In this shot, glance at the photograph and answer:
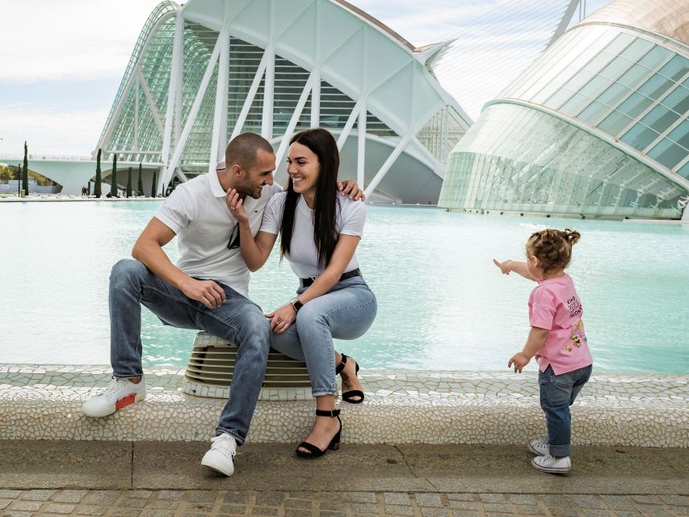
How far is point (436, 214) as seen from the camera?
34.8 meters

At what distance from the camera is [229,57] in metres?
58.0

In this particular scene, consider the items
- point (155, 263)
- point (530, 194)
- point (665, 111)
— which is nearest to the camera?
point (155, 263)

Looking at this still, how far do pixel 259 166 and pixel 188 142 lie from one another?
60154 millimetres

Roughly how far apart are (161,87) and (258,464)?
6463 centimetres

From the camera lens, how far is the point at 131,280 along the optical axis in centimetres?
302

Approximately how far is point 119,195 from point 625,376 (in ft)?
182

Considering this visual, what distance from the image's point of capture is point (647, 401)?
323 centimetres

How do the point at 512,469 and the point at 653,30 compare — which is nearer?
the point at 512,469

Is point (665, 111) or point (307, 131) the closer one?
point (307, 131)

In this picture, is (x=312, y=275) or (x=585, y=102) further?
(x=585, y=102)

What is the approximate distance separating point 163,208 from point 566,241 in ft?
5.28

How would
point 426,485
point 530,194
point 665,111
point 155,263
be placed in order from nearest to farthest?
1. point 426,485
2. point 155,263
3. point 665,111
4. point 530,194

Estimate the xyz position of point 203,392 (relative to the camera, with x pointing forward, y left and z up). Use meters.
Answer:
(3.16, 0.57, -0.54)

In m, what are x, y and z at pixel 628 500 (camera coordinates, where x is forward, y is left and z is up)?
(2.49, -0.91, -0.78)

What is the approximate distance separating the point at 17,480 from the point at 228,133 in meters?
60.3

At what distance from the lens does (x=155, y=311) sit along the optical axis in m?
3.25

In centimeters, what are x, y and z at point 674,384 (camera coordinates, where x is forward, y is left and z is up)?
(353, -150, -58)

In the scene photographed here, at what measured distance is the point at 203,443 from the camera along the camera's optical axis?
298 centimetres

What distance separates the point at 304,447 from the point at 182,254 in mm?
1046

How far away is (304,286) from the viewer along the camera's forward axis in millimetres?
3559

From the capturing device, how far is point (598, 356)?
5415 millimetres

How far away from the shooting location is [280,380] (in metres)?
3.18
